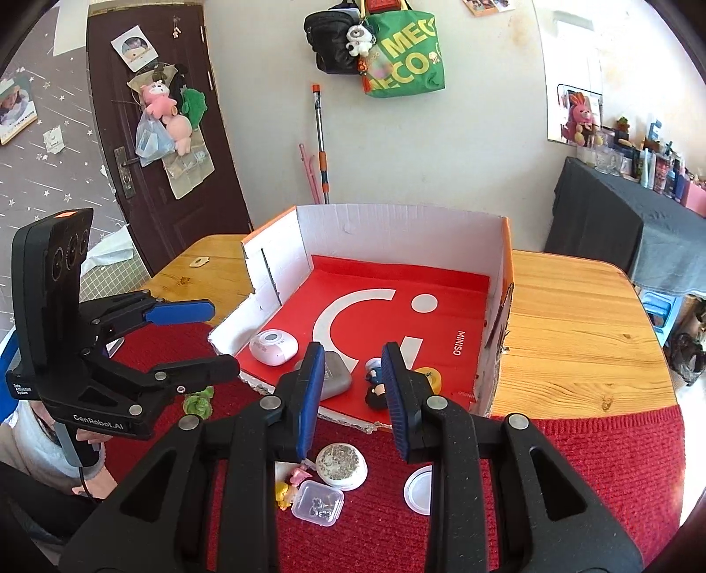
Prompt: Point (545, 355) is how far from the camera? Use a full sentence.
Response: In this image, the depth of point (545, 355) is roughly 9.1 inches.

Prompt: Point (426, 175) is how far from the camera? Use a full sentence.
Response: In this image, the depth of point (426, 175) is roughly 46.1 inches.

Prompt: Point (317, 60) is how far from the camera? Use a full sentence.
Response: In this image, the depth of point (317, 60) is roughly 34.8 inches.

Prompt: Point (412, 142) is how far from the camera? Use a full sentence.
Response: In this image, the depth of point (412, 142) is roughly 43.2 inches.

